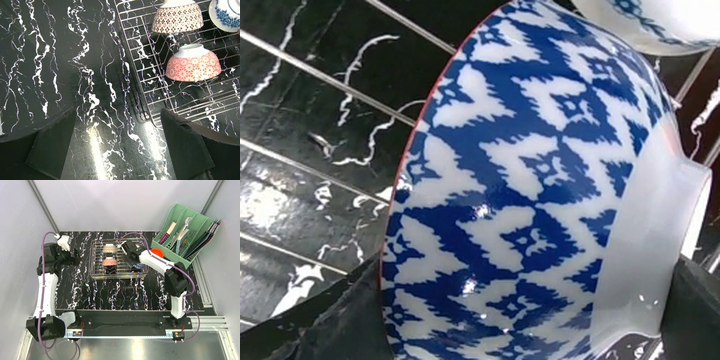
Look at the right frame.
**Question:** Are my fingertips within 20 millimeters of the blue zigzag bowl at column 531, row 185?
**Answer:** No

